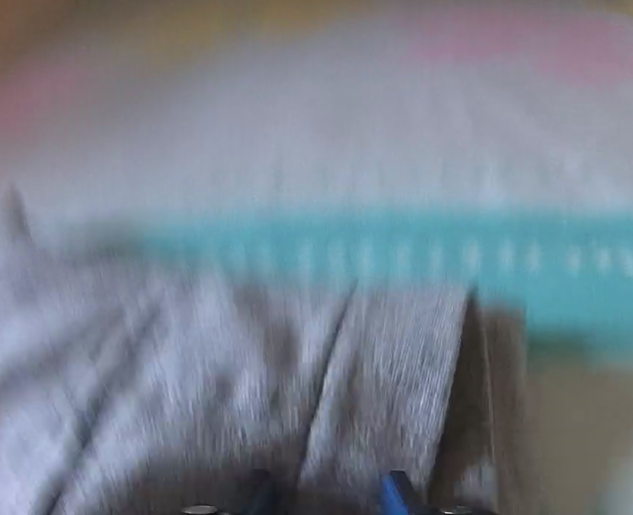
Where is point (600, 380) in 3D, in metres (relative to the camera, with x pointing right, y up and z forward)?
(0.142, -0.056, 0.244)

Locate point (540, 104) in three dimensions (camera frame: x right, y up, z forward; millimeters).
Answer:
(199, 147, 462)

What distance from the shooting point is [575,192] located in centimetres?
35.8

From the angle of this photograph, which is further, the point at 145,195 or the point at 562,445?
the point at 145,195

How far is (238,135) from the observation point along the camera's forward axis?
0.473 m

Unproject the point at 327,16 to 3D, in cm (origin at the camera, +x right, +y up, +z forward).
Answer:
(1.2, 33.1, 70.3)

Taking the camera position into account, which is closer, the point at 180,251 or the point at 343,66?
the point at 180,251

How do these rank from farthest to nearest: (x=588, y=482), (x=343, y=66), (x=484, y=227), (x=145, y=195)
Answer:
(x=343, y=66), (x=145, y=195), (x=484, y=227), (x=588, y=482)

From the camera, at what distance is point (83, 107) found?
61.0 centimetres

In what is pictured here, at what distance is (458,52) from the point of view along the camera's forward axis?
1.871 feet

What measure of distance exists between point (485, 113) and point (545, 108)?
5.9 centimetres

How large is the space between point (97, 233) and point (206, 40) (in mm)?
415

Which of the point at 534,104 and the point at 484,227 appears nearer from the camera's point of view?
the point at 484,227

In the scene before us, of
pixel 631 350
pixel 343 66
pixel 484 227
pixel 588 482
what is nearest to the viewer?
pixel 588 482

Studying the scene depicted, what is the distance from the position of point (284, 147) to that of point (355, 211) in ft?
0.359

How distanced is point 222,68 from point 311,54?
10.1 centimetres

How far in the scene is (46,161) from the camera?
0.512 m

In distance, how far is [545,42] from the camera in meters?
0.584

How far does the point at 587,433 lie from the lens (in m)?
0.223

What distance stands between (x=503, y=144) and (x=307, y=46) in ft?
1.030

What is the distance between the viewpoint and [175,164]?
44.9cm

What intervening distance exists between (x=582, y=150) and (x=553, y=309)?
180mm

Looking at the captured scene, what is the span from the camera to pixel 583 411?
23.3 cm
